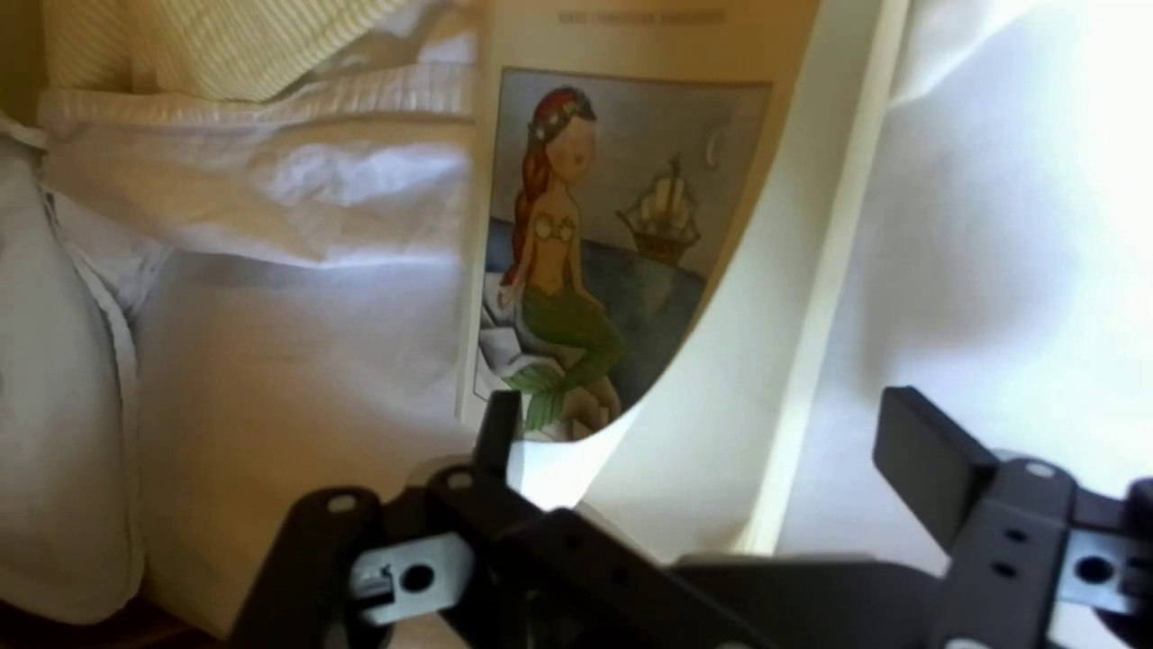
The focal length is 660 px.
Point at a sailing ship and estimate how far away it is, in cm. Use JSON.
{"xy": [658, 219], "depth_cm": 17.7}
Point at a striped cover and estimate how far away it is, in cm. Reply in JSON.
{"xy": [202, 48], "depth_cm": 36.1}
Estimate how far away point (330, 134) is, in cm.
32.4
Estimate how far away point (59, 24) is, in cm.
45.6
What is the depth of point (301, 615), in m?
0.084
